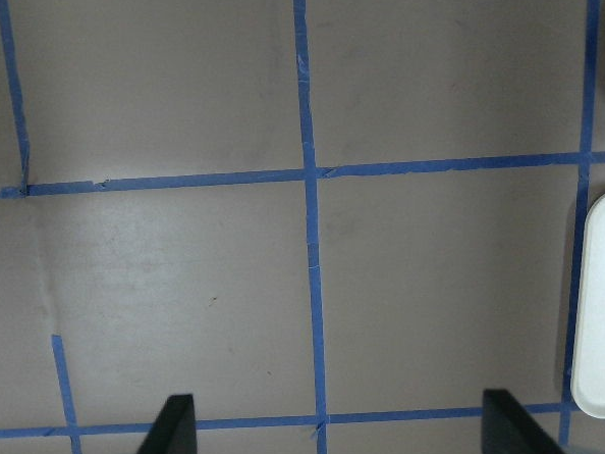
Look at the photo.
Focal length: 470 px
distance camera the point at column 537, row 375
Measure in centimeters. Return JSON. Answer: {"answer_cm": 45.3}
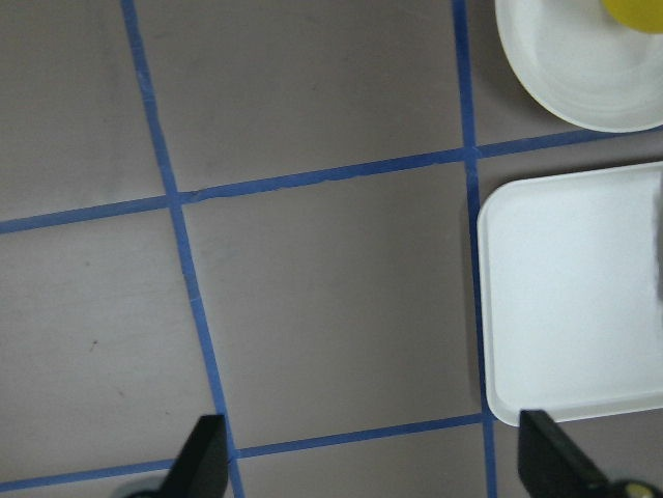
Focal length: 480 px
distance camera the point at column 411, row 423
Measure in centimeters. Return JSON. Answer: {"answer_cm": 44.4}
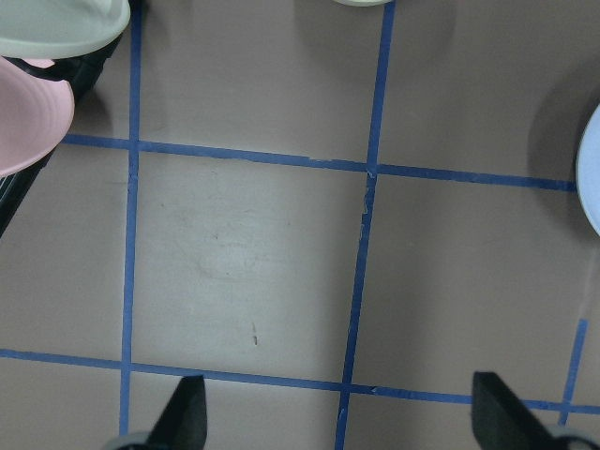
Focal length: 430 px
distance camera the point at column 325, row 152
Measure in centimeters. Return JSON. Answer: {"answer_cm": 43.3}
